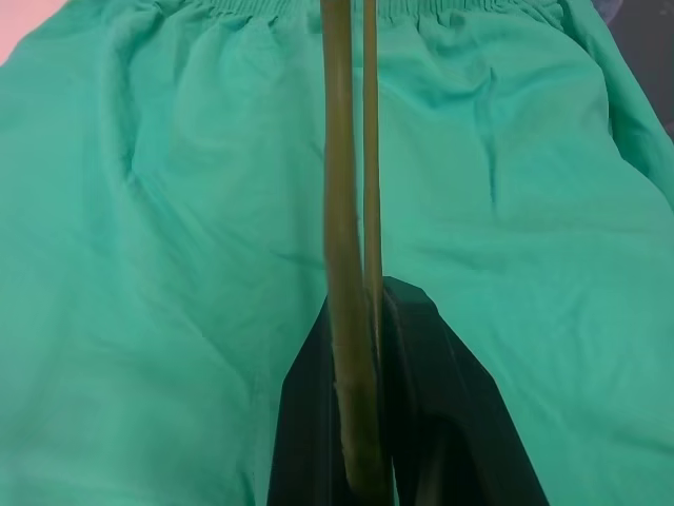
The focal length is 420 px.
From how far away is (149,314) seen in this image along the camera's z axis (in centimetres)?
16.1

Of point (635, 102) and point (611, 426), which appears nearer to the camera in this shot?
point (611, 426)

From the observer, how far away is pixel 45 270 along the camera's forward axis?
169mm

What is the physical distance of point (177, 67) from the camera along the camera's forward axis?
0.213 meters

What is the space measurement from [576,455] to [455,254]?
2.97 inches

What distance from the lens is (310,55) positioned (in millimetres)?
201

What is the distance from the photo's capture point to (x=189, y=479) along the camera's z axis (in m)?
0.136

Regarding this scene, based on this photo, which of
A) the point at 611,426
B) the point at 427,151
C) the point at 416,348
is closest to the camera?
the point at 416,348

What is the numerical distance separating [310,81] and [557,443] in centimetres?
17.7

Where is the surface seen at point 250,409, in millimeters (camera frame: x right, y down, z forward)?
(-30, 54, 144)

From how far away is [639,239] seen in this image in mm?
148

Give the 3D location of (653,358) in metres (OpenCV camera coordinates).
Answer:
(0.104, 0.034, 0.134)

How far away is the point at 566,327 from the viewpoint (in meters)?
0.141

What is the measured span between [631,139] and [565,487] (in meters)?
0.153

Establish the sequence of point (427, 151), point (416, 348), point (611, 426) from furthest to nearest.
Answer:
point (427, 151), point (611, 426), point (416, 348)

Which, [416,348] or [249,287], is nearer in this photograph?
[416,348]

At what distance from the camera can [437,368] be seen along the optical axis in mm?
65

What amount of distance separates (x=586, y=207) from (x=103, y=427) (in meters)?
0.193

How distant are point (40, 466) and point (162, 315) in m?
0.063

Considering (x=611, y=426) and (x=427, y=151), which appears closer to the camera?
(x=611, y=426)

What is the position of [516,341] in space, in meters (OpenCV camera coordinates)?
(0.062, 0.030, 0.143)

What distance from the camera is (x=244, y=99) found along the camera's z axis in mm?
199

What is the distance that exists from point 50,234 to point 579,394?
0.212 meters
